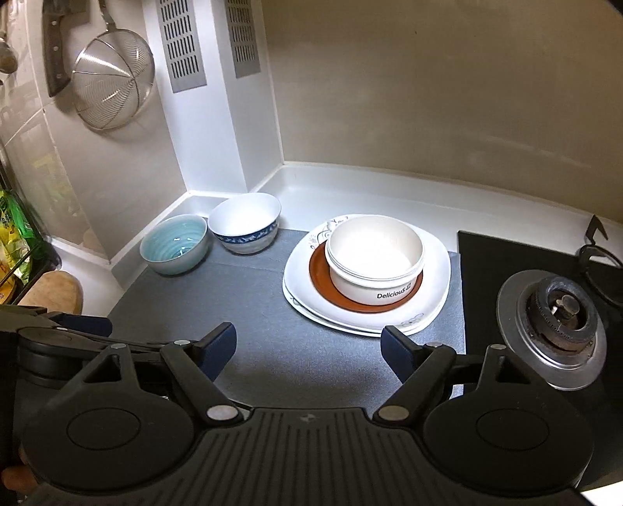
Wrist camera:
Q: How far away from the viewer does the surface at <147, 147> sit?
A: approximately 41.8 cm
Q: Report the point-to-point distance between the surface at <490, 198> and the surface at <121, 274>.
A: approximately 66.5 cm
Q: Tell me the distance from the viewpoint to the surface at <512, 177>.
A: approximately 43.0 cm
Q: Along the viewing direction, how far away is the surface at <249, 64>?
A: approximately 40.4 cm
